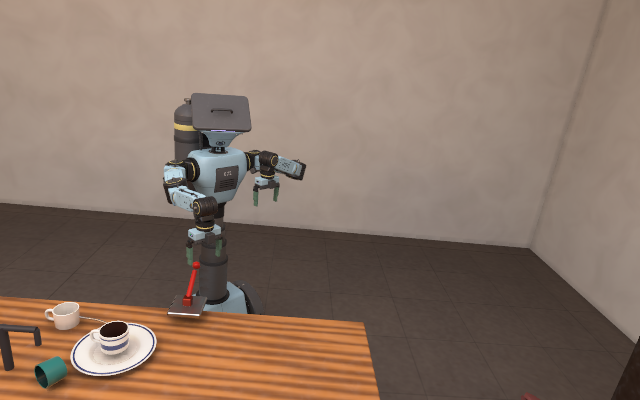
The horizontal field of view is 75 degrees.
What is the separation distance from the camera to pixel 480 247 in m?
4.48

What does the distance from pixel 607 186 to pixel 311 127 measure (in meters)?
2.67

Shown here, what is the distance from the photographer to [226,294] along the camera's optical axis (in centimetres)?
247.6

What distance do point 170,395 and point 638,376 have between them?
1.63 metres

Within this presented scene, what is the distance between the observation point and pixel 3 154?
4.05 metres

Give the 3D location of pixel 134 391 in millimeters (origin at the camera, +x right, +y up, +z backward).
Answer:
(-586, -605, -1307)

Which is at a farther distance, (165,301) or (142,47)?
(142,47)

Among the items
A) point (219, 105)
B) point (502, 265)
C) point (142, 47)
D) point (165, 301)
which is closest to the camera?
point (219, 105)

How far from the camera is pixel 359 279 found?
3570mm

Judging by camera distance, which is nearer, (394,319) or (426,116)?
(394,319)

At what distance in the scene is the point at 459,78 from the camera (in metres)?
3.94

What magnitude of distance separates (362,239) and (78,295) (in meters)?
2.59

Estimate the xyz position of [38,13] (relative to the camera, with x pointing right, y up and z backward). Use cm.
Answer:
(-246.9, 163.6, -363.0)

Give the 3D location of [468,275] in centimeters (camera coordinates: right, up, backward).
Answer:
(138.3, -70.3, -385.5)

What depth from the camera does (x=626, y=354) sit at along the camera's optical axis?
299.2 cm

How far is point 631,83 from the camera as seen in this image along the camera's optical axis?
3.39m

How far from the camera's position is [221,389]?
1352 millimetres

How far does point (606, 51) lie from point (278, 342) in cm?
392.5

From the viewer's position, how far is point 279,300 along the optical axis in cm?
314.9

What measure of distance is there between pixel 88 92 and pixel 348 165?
8.415 ft

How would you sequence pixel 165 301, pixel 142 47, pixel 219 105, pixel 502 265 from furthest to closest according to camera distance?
pixel 502 265 > pixel 142 47 > pixel 165 301 > pixel 219 105

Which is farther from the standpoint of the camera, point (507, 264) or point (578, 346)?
point (507, 264)

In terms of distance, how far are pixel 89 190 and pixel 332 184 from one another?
2.47 metres
